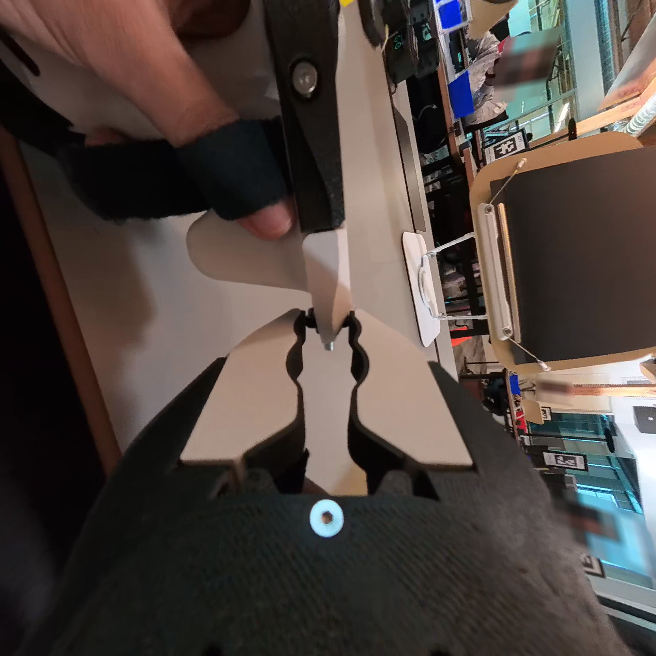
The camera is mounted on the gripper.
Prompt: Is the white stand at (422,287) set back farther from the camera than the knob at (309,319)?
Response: yes

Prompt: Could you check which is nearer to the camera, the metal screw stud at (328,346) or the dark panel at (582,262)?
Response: the metal screw stud

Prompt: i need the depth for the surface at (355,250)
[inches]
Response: 13.7 in

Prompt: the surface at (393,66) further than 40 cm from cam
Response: yes

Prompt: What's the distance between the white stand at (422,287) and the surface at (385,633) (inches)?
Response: 21.9 in

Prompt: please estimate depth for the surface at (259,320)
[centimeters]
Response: 20.5 cm

